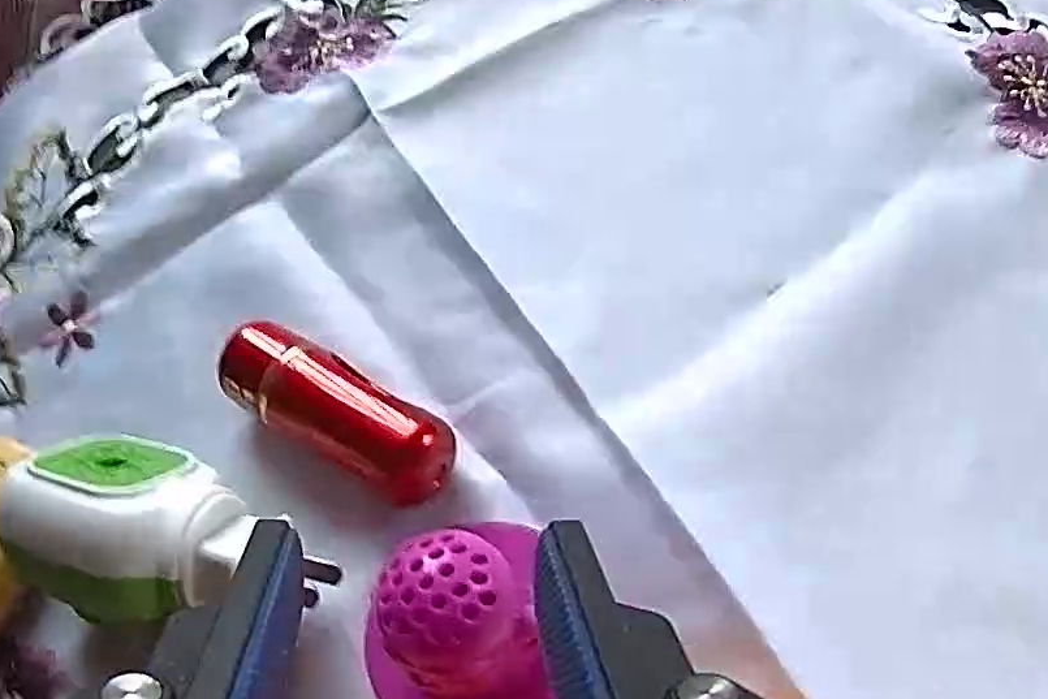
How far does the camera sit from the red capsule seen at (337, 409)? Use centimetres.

19.9 centimetres

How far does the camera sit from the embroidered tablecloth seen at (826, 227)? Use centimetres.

20.8 centimetres

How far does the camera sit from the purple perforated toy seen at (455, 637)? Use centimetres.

14.4 centimetres

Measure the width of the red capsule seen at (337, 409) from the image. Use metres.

0.023 metres

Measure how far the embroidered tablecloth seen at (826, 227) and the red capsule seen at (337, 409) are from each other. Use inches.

5.8 inches

